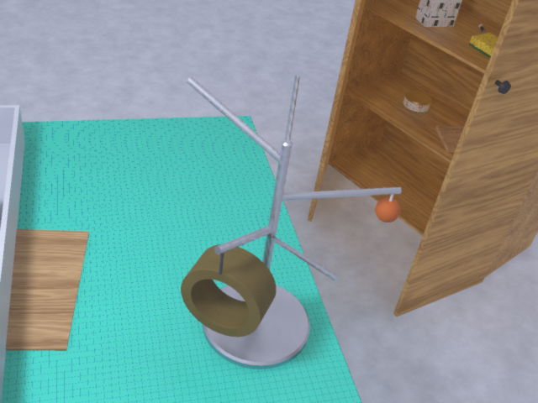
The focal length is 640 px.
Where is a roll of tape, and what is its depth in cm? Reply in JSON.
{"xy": [223, 306], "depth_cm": 79.6}
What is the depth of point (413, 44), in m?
2.168
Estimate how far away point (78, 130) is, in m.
1.162
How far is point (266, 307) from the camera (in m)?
0.749
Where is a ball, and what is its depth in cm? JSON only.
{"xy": [387, 210], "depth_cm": 76.3}
